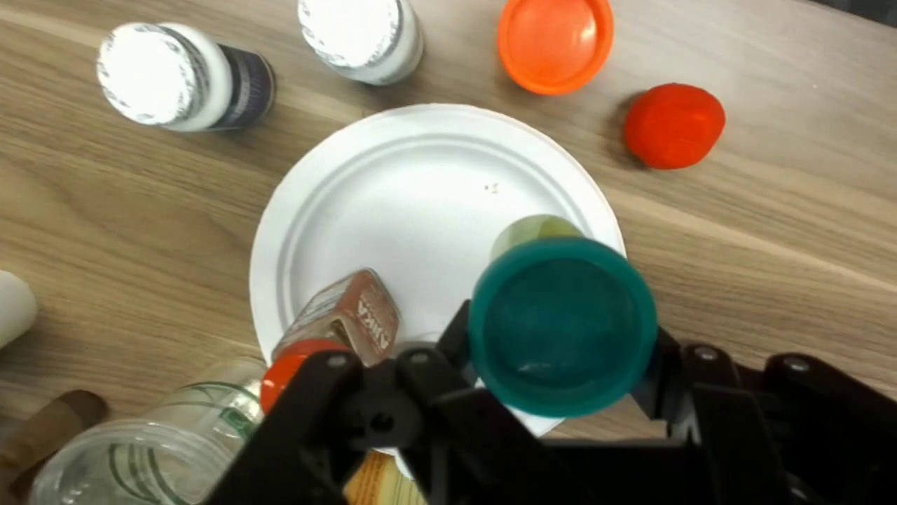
Input: Need to know the nearer one: the teal lid @ (562, 323) or the plate @ (396, 200).
Output: the teal lid
Input: Not the length, the width: how wide is the teal lid @ (562, 323) in cm?
Output: about 5.2 cm
Input: Say how far the teal lid @ (562, 323) is from the plate @ (396, 200). Measure in cm.
Output: about 17.0 cm
